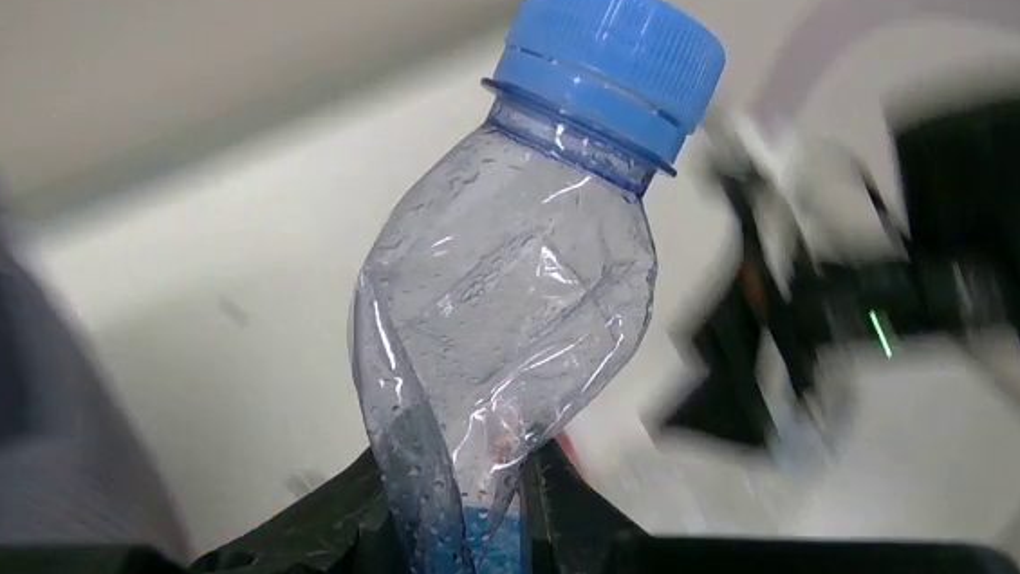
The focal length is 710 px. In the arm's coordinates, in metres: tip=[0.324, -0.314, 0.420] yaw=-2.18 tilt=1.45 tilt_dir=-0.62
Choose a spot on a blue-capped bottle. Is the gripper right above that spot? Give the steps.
Blue-capped bottle: at (506, 284)
Going straight down, the gripper lands at: (474, 434)
Offset right in the image ~ -0.001 m
Offset up in the image ~ 0.003 m
Image right, in the arm's axes = (cos(yaw), sin(yaw)) = (cos(-2.18), sin(-2.18)) = (-0.572, -0.820)
Image up, in the arm's axes = (-sin(yaw), cos(yaw)) = (0.820, -0.572)
Move = offset right * image right + offset up * image up = -0.001 * (-0.572, -0.820) + 0.003 * (0.820, -0.572) = (0.003, -0.001) m
Goal = tip + move = (0.324, -0.314) + (0.003, -0.001) = (0.327, -0.315) m
Distance to move = sqrt(0.003**2 + (-0.001)**2) = 0.003 m
Lined up (within 0.02 m)? 0.003 < 0.02, so yes
